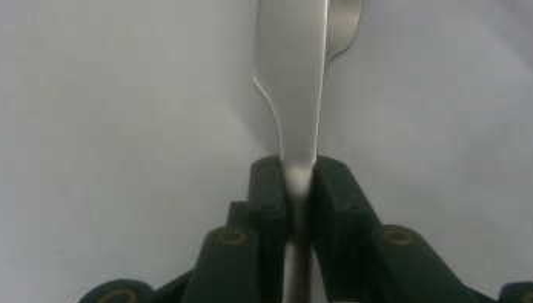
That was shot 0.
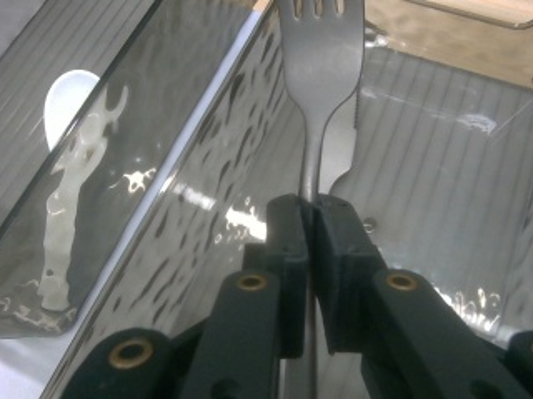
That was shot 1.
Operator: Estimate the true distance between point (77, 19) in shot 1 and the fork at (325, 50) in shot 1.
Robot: 251 mm
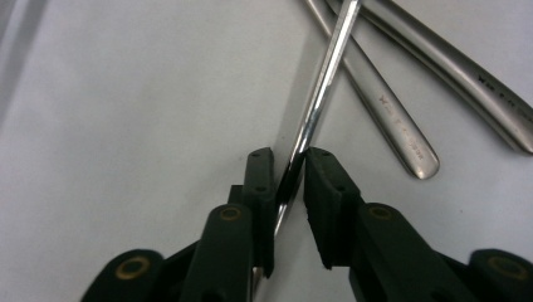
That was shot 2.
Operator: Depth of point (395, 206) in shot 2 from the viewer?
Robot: 111 mm
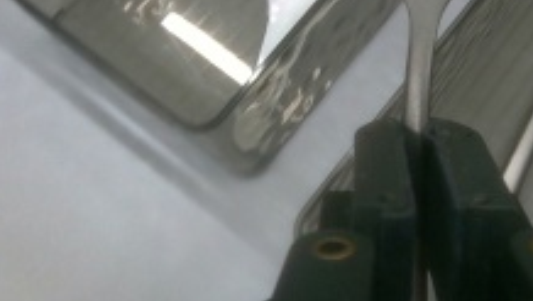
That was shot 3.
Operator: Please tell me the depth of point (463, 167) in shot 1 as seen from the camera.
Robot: 203 mm
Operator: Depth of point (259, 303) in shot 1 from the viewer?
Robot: 61 mm
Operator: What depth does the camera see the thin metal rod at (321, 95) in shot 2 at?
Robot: 110 mm
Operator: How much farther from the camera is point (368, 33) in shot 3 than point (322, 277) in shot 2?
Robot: 153 mm
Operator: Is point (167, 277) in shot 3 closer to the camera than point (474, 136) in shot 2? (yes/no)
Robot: no
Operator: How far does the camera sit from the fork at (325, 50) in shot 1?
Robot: 86 mm
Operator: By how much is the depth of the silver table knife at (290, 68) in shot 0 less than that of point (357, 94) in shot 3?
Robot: 175 mm
